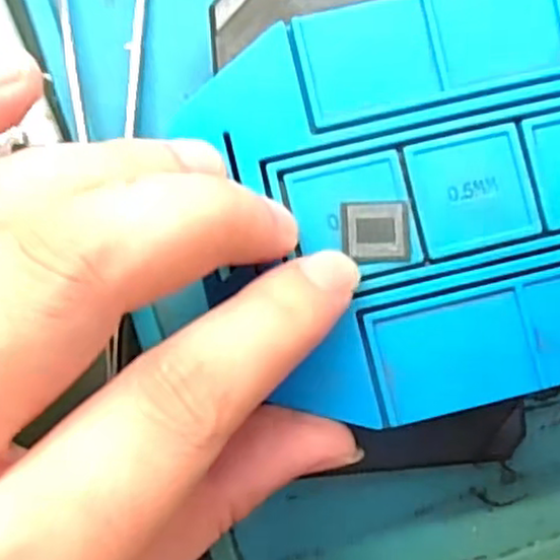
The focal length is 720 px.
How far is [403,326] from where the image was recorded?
0.482 ft

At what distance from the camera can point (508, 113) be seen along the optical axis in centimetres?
15.2

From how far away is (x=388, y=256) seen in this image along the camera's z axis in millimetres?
148

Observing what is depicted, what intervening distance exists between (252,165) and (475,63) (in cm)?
5.2

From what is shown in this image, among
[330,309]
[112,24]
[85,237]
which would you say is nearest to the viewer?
[85,237]

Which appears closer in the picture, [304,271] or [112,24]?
[304,271]

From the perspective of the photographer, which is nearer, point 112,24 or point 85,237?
point 85,237

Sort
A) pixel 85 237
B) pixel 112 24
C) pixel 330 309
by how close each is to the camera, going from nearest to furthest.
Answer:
1. pixel 85 237
2. pixel 330 309
3. pixel 112 24

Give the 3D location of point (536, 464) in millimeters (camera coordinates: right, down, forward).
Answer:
(61, 44, 163)

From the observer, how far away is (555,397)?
165 mm

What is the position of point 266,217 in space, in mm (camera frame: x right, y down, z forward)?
(-2, -11, 134)

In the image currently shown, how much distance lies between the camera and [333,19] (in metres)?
0.155

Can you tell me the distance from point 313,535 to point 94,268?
9.1 centimetres

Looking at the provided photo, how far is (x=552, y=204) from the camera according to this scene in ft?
0.489

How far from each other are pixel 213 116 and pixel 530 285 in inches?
2.93

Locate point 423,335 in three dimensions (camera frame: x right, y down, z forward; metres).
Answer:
(0.030, 0.012, 0.147)

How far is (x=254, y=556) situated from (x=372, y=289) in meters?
0.068

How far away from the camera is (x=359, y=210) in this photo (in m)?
0.150

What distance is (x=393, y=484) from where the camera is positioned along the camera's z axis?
0.536ft

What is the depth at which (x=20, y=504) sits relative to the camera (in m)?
0.098

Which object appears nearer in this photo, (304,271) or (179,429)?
(179,429)

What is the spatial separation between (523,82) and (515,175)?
0.020 m
